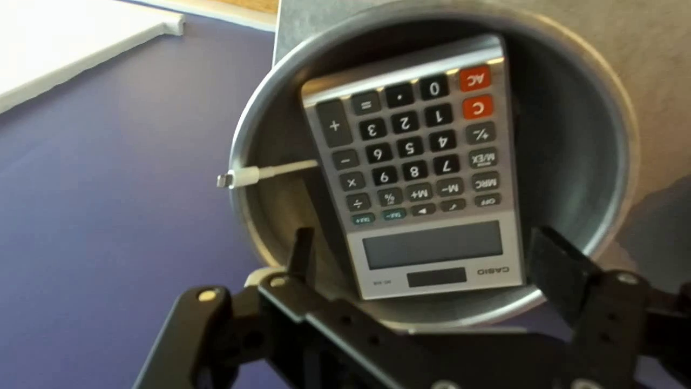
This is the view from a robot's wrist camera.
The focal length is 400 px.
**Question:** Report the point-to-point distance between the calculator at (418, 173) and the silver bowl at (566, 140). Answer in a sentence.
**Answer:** The calculator at (418, 173) and the silver bowl at (566, 140) sit about 78 mm from each other.

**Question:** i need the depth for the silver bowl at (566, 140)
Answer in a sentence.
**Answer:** From the viewpoint of this photo, the silver bowl at (566, 140) is 208 mm away.

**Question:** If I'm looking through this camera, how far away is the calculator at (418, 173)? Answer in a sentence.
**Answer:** The distance from the camera to the calculator at (418, 173) is 219 mm.

